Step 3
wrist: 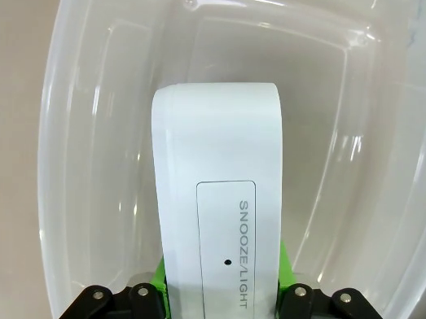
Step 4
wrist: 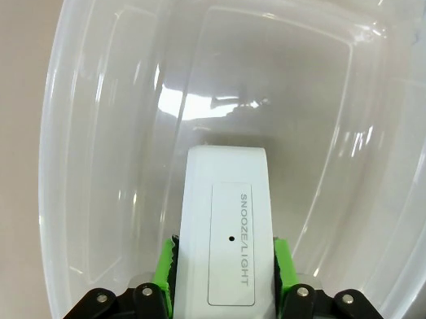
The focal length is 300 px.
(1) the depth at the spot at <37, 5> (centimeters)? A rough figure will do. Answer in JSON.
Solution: {"result_cm": 21}
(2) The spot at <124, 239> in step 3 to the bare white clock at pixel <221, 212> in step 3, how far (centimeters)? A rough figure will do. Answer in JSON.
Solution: {"result_cm": 18}
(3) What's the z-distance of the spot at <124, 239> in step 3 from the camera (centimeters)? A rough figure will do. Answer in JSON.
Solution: {"result_cm": 25}
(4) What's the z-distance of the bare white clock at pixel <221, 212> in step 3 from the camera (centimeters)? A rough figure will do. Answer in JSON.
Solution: {"result_cm": 10}
